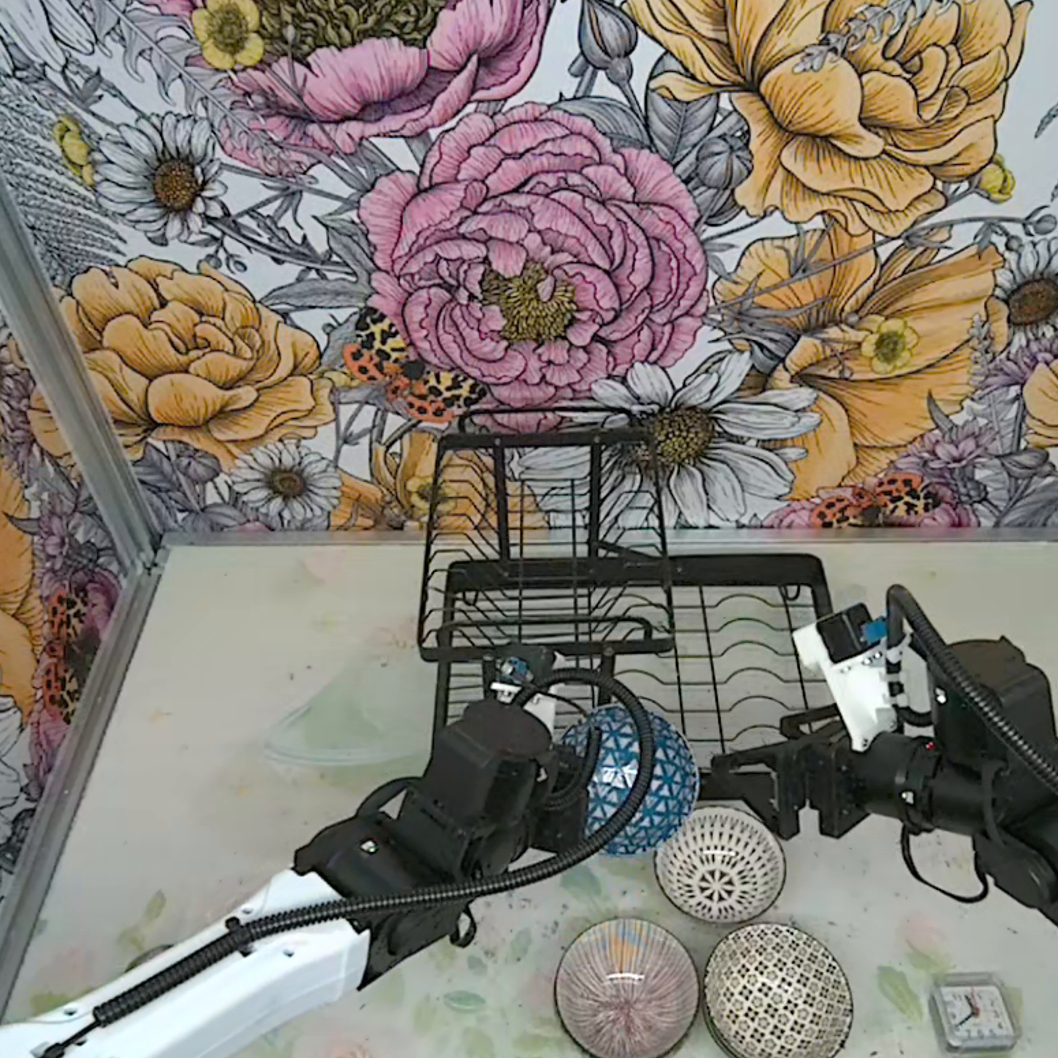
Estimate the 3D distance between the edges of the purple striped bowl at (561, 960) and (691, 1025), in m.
0.116
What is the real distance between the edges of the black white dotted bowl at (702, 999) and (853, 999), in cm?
12.0
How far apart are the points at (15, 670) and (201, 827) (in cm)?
24.1
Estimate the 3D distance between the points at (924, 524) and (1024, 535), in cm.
12.4
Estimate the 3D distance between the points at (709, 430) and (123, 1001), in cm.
86.7
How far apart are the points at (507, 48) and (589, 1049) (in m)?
0.816
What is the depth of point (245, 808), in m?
1.016
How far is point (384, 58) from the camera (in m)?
0.870
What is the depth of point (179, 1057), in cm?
48.0
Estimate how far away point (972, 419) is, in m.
1.157
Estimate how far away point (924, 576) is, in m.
1.210
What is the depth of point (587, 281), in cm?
102.6
